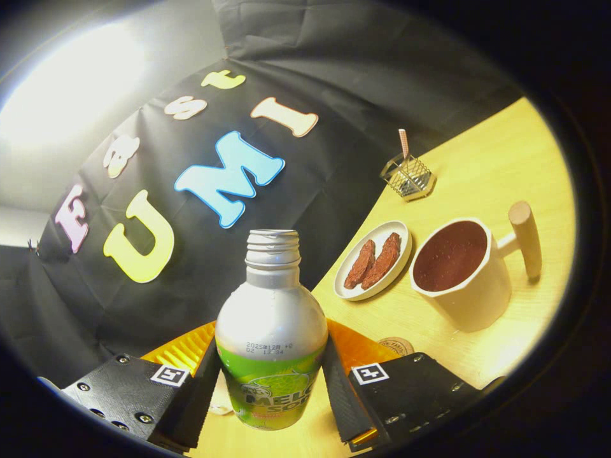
Which object lies further away from the lens, the spot at (294, 329) or the spot at (361, 171)?

the spot at (361, 171)

Compute the norm of the vector from the bottle at (271, 331) to the spot at (373, 287). Round it.

0.24 meters

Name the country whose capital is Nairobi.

Nairobi is the capital of Kenya.

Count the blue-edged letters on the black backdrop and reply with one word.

One

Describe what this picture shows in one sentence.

A gripper holds a silver and green bottle over a light wooden table with a mug, a plate of food and a wire holder, in front of a black backdrop with colourful letters.

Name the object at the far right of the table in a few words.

A white mug with a wooden handle.

camera to the bottle at (271, 331) distance pls
Round it.

0.08 meters

how far away is the small white oval plate at (349, 288) from the point at (404, 144)
Round it.

0.40 meters

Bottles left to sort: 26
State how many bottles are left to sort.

There are 26 bottles left to sort.

